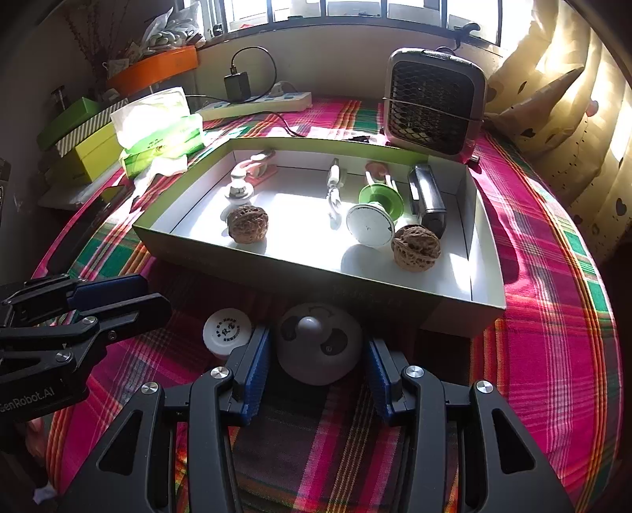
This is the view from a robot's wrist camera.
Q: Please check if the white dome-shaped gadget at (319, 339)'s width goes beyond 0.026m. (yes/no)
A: Yes.
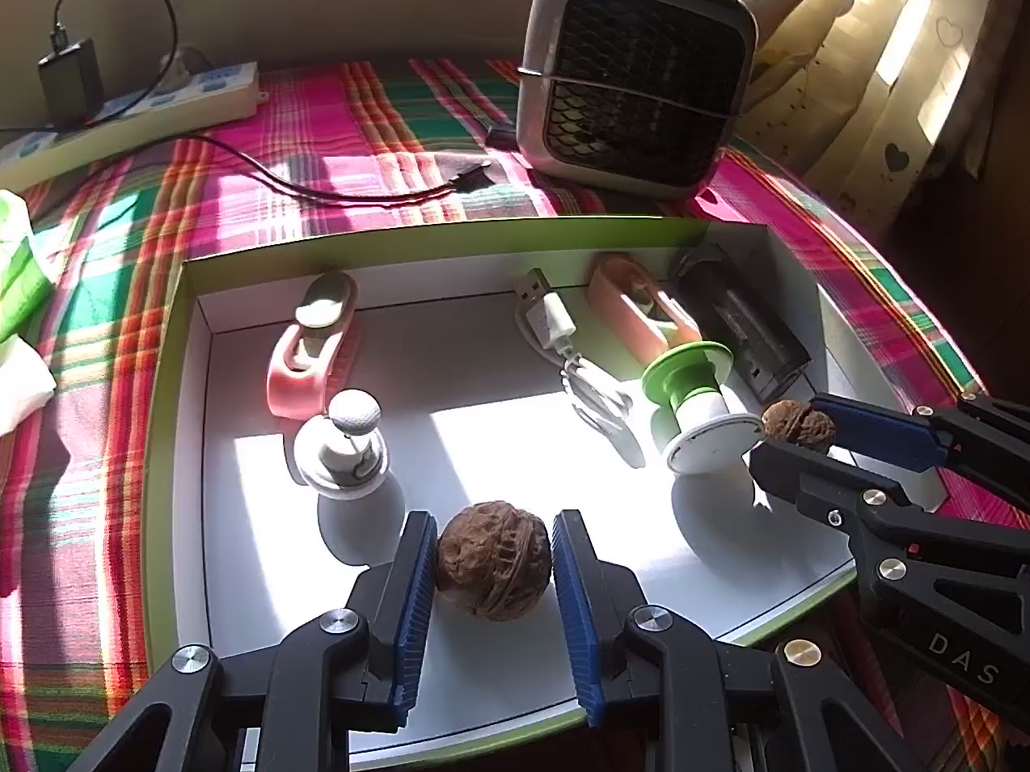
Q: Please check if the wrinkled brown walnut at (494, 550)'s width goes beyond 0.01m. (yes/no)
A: Yes.
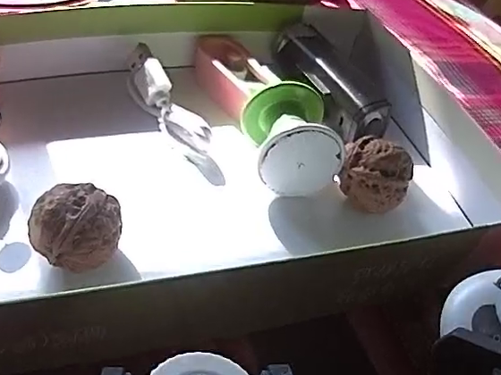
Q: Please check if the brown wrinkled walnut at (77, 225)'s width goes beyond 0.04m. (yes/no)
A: No.
